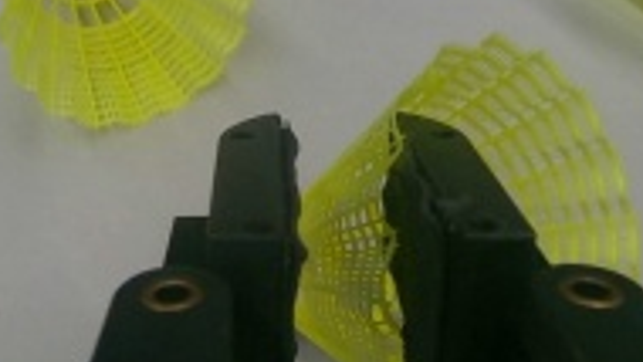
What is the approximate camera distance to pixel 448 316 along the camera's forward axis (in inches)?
3.02

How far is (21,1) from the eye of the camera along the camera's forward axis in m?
0.173

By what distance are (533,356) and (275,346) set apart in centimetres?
2.5

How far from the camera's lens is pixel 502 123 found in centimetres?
16.0

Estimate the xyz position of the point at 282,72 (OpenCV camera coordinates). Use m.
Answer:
(-0.011, -0.031, 0.208)

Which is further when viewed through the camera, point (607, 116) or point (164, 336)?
point (607, 116)

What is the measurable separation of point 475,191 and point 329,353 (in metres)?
0.084

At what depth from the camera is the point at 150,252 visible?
0.175 metres

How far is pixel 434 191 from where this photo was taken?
0.084m

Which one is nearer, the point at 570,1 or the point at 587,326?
the point at 587,326

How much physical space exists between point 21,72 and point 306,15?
8.6cm

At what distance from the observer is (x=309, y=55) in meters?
0.212

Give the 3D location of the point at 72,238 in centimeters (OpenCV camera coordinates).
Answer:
(-6.1, 1.4, 17.7)

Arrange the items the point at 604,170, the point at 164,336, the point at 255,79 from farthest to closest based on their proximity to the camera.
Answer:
the point at 255,79, the point at 604,170, the point at 164,336

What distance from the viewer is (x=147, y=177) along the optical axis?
18.7 centimetres

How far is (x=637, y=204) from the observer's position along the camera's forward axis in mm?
188

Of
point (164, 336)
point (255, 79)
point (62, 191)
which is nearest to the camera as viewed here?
point (164, 336)

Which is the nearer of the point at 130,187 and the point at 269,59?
the point at 130,187

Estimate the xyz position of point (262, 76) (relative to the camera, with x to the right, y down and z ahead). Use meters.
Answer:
(-0.017, -0.030, 0.207)

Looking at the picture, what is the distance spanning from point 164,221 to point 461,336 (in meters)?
0.116

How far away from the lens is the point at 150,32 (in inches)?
8.11

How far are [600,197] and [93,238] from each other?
11.6 centimetres

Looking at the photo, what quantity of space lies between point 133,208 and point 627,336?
5.40 inches
